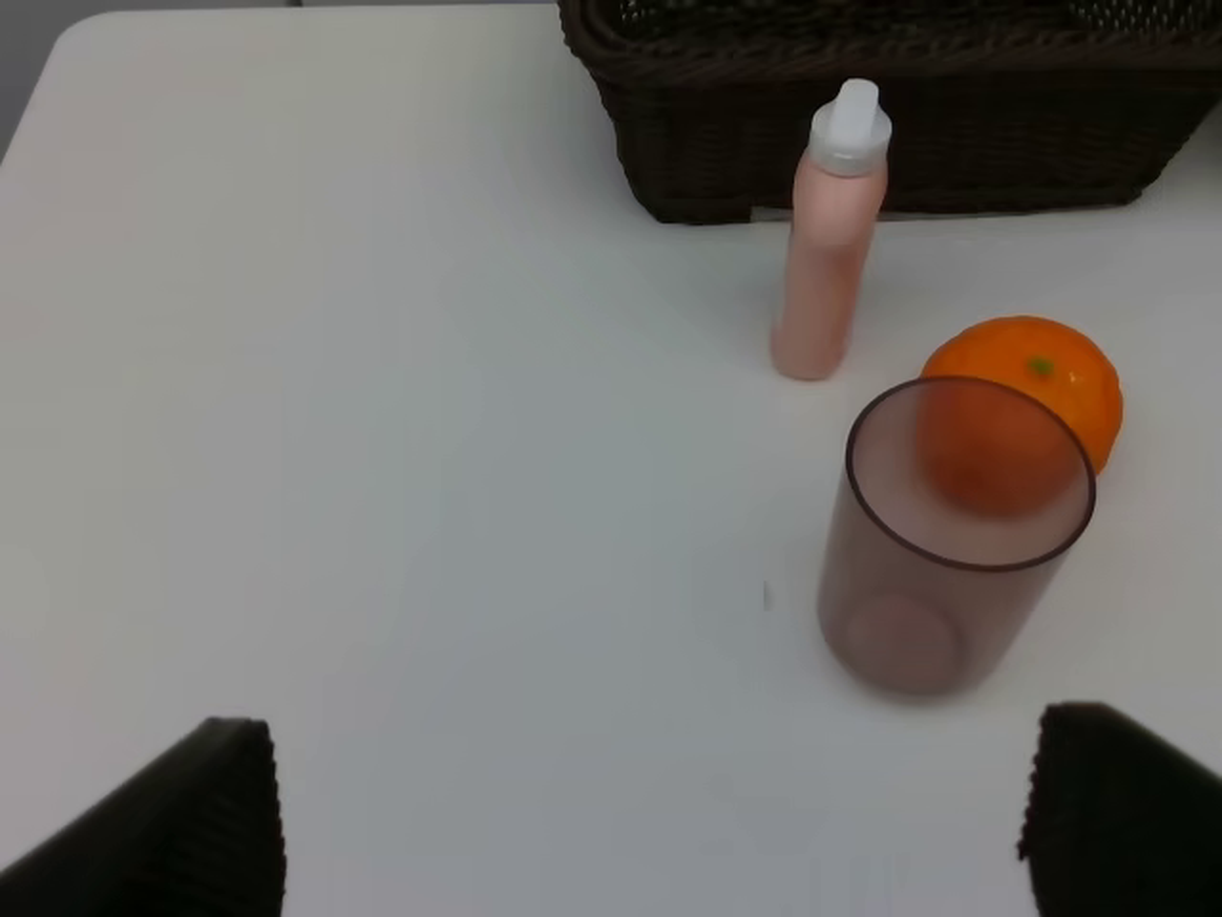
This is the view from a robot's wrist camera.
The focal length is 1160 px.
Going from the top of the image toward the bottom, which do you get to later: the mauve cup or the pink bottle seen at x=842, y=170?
the mauve cup
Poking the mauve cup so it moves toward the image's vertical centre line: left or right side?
right
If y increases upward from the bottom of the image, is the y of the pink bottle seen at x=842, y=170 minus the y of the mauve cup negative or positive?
positive
